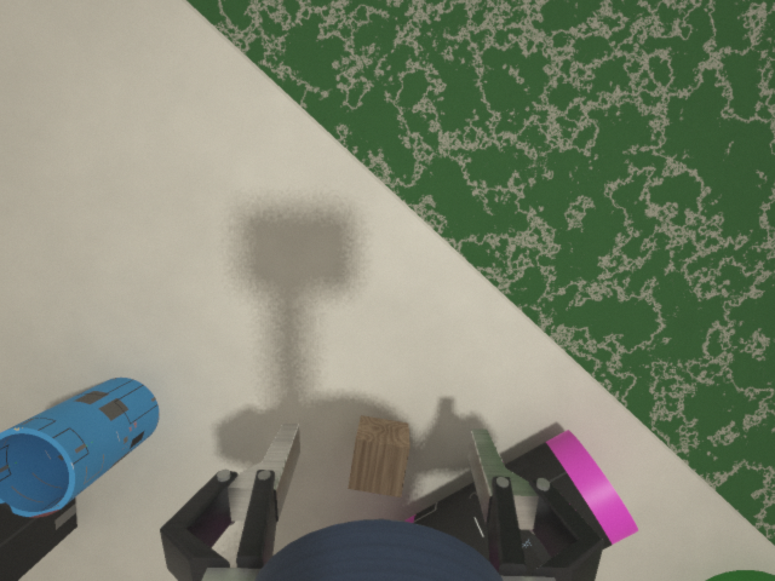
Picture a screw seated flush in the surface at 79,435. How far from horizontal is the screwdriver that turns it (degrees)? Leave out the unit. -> 0
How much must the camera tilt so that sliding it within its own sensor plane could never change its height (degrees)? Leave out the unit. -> 8
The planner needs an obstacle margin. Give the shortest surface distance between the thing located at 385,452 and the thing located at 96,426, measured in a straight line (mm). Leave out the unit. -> 127
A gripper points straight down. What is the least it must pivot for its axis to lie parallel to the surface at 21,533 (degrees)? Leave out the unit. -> 0
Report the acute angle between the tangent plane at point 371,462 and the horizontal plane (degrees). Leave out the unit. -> 0
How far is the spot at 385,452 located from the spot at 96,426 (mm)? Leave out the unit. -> 152
